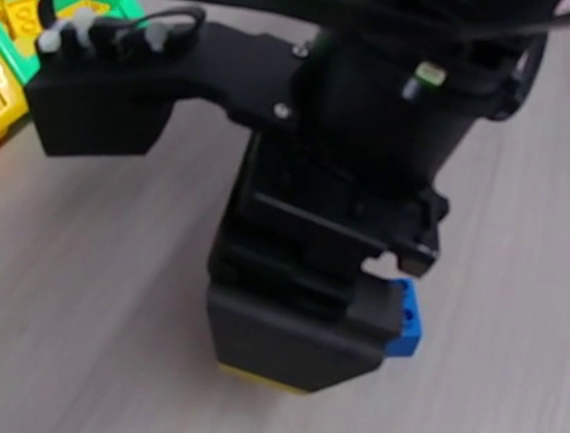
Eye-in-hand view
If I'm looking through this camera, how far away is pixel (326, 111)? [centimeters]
15
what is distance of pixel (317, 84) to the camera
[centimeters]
16
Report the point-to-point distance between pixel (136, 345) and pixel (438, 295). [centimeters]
15
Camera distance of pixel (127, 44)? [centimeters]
16
